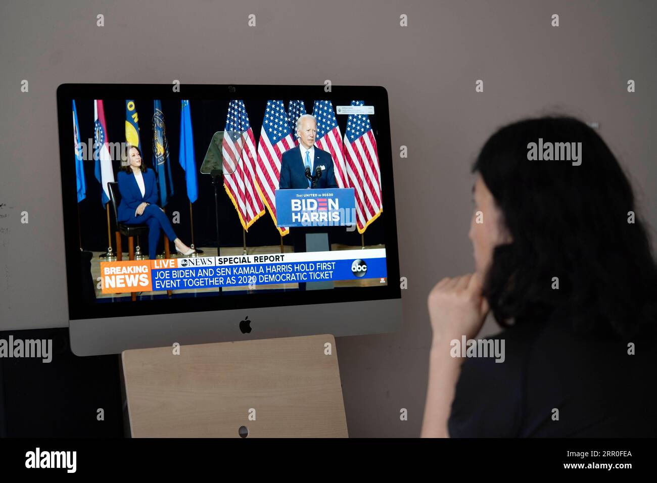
I'm about to grab the imac computer monitor. How wide is it? Tell me briefly.
I'd say 0.65 m.

Measure the imac computer monitor at (225, 212) to the monitor stand at (236, 389), straight line. Tell me briefly.
About 0.35 m, straight-line.

Actual length of the monitor stand at (236, 389), please. Tell me briefly.
It's 0.40 m long.

